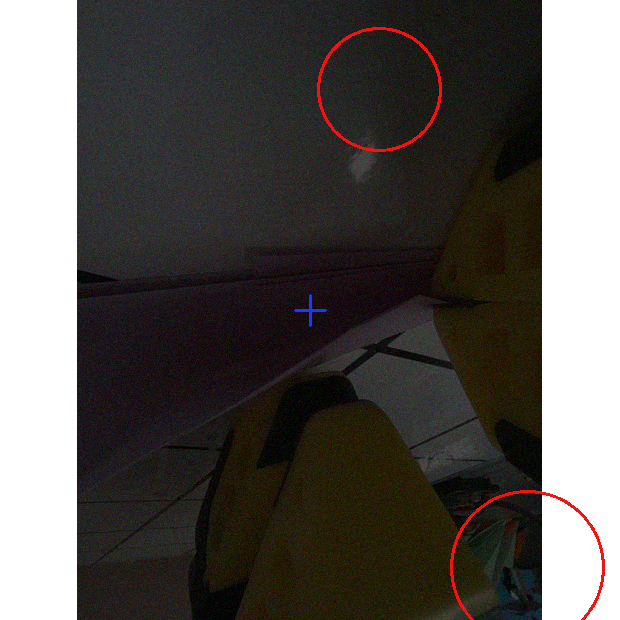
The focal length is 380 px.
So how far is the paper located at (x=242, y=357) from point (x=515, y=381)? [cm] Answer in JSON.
{"estimate_cm": 5.8}

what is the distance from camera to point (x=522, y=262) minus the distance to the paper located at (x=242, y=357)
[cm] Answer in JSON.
{"estimate_cm": -3.3}

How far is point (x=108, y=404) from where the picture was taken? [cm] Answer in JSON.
{"estimate_cm": 9.1}

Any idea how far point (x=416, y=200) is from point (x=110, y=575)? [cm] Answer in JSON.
{"estimate_cm": 58.4}

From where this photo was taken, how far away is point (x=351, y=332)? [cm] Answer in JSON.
{"estimate_cm": 9.5}

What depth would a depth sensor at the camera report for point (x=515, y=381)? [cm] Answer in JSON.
{"estimate_cm": 5.9}

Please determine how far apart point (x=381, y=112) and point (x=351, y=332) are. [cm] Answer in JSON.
{"estimate_cm": 5.1}

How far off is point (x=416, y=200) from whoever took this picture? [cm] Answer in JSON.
{"estimate_cm": 7.6}

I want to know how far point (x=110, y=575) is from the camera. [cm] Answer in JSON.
{"estimate_cm": 46.3}

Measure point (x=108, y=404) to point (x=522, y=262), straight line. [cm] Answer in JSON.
{"estimate_cm": 9.2}

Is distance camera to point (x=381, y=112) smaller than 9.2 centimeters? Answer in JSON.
{"estimate": true}

